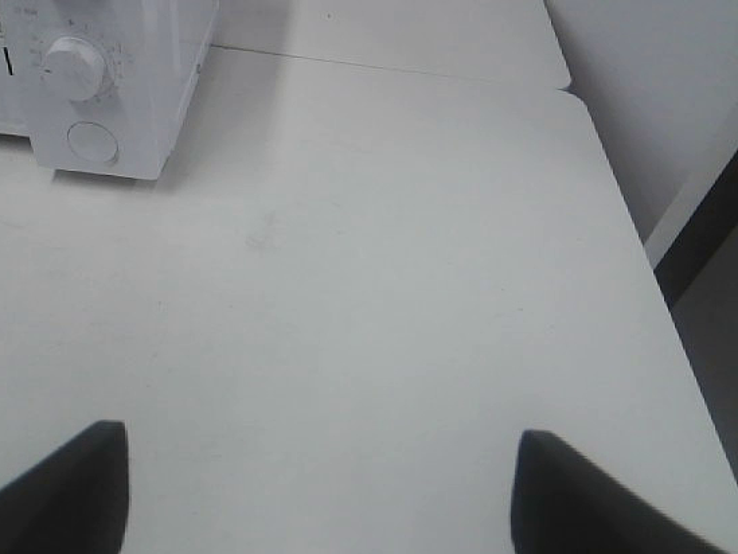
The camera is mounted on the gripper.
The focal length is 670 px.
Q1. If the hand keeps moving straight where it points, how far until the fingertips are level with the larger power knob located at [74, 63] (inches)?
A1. 14.0in.

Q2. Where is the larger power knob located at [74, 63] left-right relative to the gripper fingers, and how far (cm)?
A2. It comes to 15.4cm to the left.

